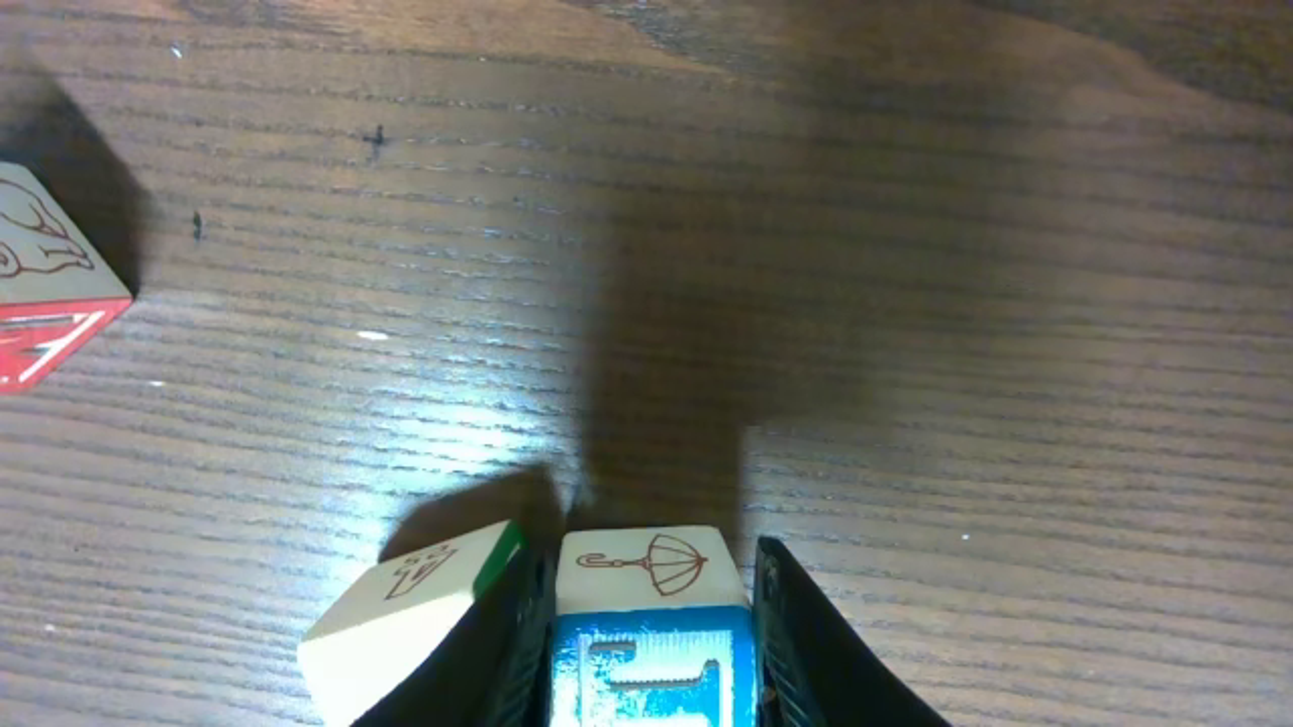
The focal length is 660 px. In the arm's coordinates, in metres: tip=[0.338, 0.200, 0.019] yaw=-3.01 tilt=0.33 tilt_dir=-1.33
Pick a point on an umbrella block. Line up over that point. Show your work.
Umbrella block: pixel (643, 572)
Going straight down, the gripper lands at: (638, 601)
Offset right in the image ≈ 0.000 m
Offset up in the image ≈ 0.002 m
Image right, in the arm's axes = (cos(yaw), sin(yaw)) = (cos(-3.01), sin(-3.01)) = (-0.991, -0.131)
Image up, in the arm's axes = (-sin(yaw), cos(yaw)) = (0.131, -0.991)
Move = offset right × image right + offset up × image up = 0.000 × (-0.991, -0.131) + 0.002 × (0.131, -0.991) = (0.000, -0.002) m
Target = tip + move = (0.338, 0.200) + (0.000, -0.002) = (0.338, 0.198) m
Length of the move = √(0.000² + (-0.002)²) = 0.002 m
Already lined up (within 0.02 m)? 0.002 < 0.02, so yes
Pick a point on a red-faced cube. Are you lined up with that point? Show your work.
Red-faced cube: pixel (45, 281)
Going straight down, the gripper lands at: (638, 601)
Offset right in the image ≈ -0.098 m
Offset up in the image ≈ 0.045 m
Image right, in the arm's axes = (cos(yaw), sin(yaw)) = (cos(-3.01), sin(-3.01)) = (-0.991, -0.131)
Image up, in the arm's axes = (-sin(yaw), cos(yaw)) = (0.131, -0.991)
Move = offset right × image right + offset up × image up = -0.098 × (-0.991, -0.131) + 0.045 × (0.131, -0.991) = (0.103, -0.032) m
Target = tip + move = (0.338, 0.200) + (0.103, -0.032) = (0.441, 0.168) m
Length of the move = √(0.103² + (-0.032)²) = 0.108 m
Lined up (within 0.02 m)? 0.108 ≥ 0.02, so no
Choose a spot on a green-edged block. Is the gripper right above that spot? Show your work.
Green-edged block: pixel (415, 602)
Going straight down, the gripper lands at: (638, 601)
Offset right in the image ≈ -0.036 m
Offset up in the image ≈ -0.005 m
Image right, in the arm's axes = (cos(yaw), sin(yaw)) = (cos(-3.01), sin(-3.01)) = (-0.991, -0.131)
Image up, in the arm's axes = (-sin(yaw), cos(yaw)) = (0.131, -0.991)
Move = offset right × image right + offset up × image up = -0.036 × (-0.991, -0.131) + (-0.005) × (0.131, -0.991) = (0.035, 0.010) m
Target = tip + move = (0.338, 0.200) + (0.035, 0.010) = (0.373, 0.210) m
Length of the move = √(0.035² + 0.010²) = 0.036 m
Lined up (within 0.02 m)? 0.036 ≥ 0.02, so no
